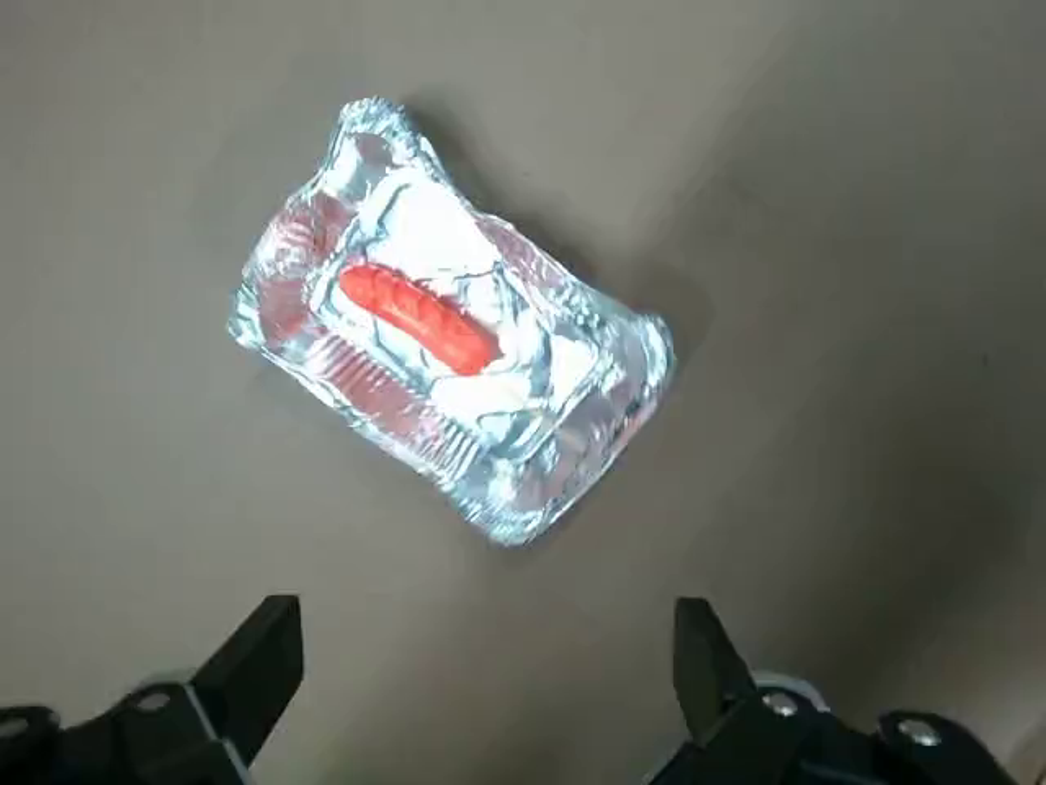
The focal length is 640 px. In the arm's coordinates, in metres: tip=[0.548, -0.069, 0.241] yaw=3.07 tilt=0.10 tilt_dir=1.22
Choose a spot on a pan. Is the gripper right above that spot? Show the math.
Pan: pixel (540, 434)
Spot straight below the gripper: (528, 399)
Error right in the image: about 0.007 m
Error up in the image: about -0.022 m
Image right, in the arm's axes = (cos(yaw), sin(yaw)) = (cos(3.07), sin(3.07)) = (-0.997, 0.072)
Image up, in the arm's axes = (-sin(yaw), cos(yaw)) = (-0.072, -0.997)
Move = error right * image right + error up * image up = 0.007 * (-0.997, 0.072) + (-0.022) * (-0.072, -0.997) = (-0.005, 0.022) m
Target = tip + move = (0.548, -0.069) + (-0.005, 0.022) = (0.543, -0.047) m
Length of the move = sqrt((-0.005)^2 + 0.022^2) = 0.023 m
Lined up (within 0.02 m)? 0.023 >= 0.02, so no
